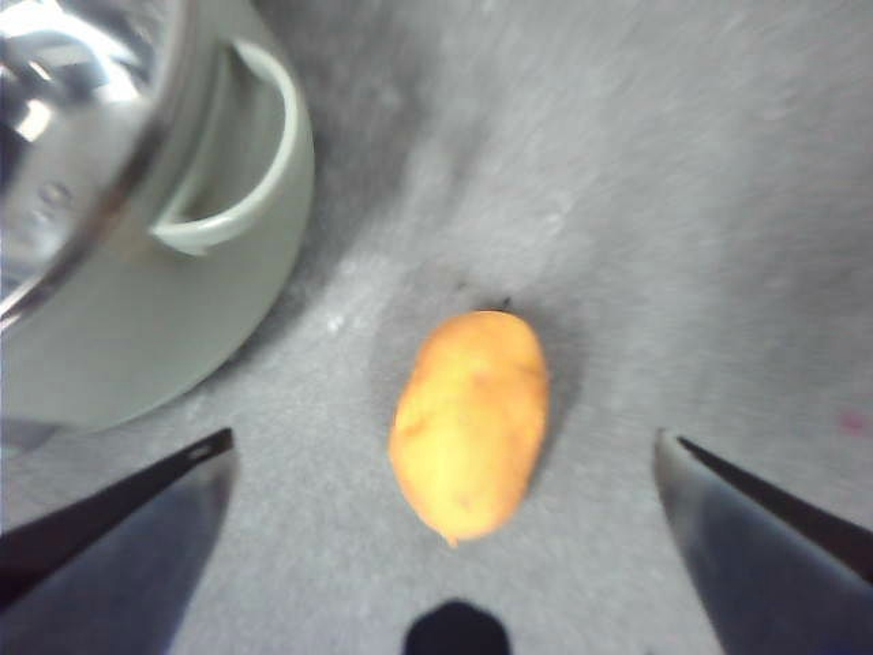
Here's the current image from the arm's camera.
Were the lid at pixel (89,67) dragged directly toward the gripper, would it drift right or left in this view?
right
If a robot misplaced the lid at pixel (89,67) onto the oval orange-brown potato at pixel (468,430)'s location, which direction in the image fixes it, left or right?
left
